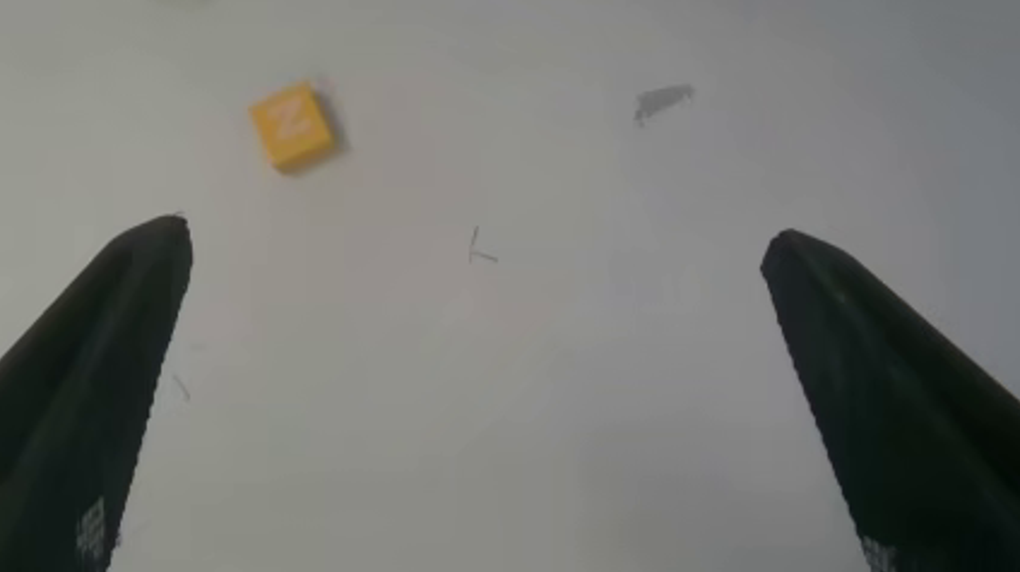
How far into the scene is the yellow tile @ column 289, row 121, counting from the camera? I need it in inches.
13.5
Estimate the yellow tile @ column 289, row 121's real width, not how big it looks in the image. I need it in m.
0.028
